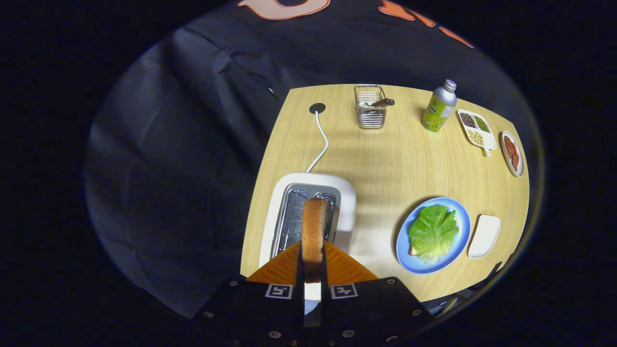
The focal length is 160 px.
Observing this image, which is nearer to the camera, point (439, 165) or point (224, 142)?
point (439, 165)

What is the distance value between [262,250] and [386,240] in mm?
260

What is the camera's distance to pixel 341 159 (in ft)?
1.310

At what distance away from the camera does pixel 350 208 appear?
197 millimetres

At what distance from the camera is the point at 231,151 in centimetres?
69.9

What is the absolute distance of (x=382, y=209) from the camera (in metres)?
0.331

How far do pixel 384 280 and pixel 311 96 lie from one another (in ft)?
2.010

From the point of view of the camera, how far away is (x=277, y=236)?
218 millimetres

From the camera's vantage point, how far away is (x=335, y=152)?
411mm

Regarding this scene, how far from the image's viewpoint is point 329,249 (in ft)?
0.404

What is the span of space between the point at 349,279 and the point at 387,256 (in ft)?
0.948

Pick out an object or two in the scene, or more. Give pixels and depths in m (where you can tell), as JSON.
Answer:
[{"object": "toaster", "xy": [347, 192], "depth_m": 0.204}, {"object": "table", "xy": [385, 159], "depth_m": 0.362}, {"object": "blue plate", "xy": [455, 212]}, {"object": "white tray", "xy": [485, 236]}, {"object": "leafy greens", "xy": [434, 233], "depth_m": 0.238}]

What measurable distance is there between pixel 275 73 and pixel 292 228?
2.736 feet

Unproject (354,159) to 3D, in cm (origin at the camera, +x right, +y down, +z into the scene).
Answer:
(10.5, -5.8, 38.8)

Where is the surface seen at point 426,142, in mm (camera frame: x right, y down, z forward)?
(304, -114, 334)

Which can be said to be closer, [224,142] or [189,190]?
[189,190]

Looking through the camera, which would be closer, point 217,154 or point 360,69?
point 360,69

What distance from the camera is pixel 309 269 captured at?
106 millimetres
